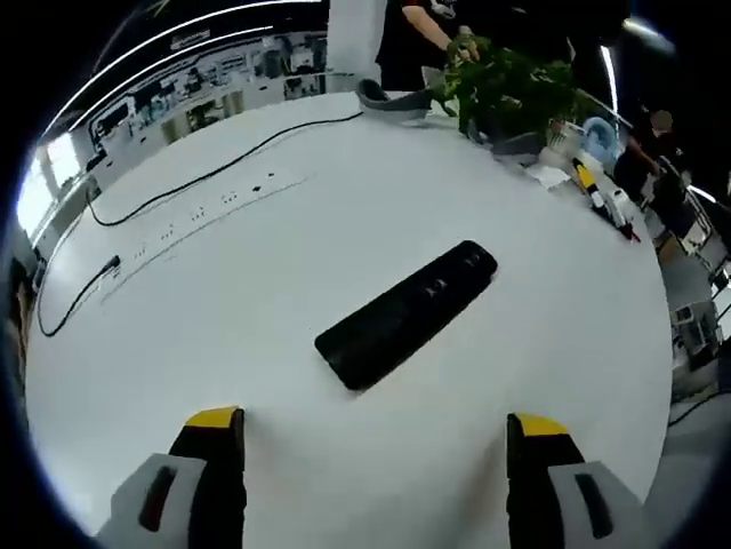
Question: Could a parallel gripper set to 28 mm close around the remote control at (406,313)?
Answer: no

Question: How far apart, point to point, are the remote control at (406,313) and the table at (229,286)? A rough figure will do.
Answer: Roughly 134 mm.

